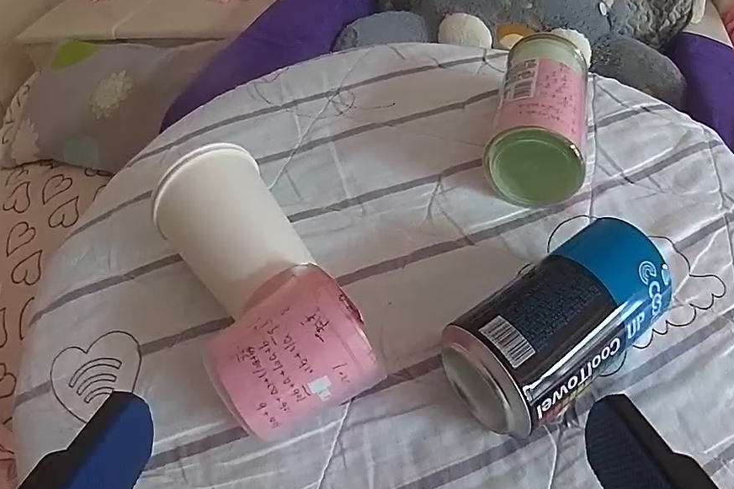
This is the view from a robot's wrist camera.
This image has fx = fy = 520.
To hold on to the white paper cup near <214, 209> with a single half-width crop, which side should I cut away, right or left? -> Right
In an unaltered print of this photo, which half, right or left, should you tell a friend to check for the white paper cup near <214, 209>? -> Left
